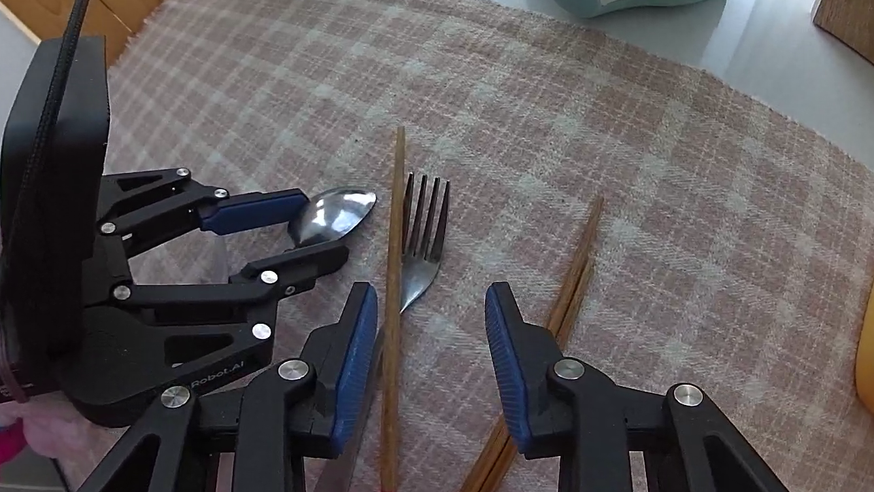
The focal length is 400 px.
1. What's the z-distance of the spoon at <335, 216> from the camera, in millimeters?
202 millimeters
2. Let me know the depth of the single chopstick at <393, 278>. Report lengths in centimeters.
18.0 centimeters
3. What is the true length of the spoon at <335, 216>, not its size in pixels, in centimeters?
4.8 centimeters
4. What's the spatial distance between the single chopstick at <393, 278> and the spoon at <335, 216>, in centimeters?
4.8 centimeters
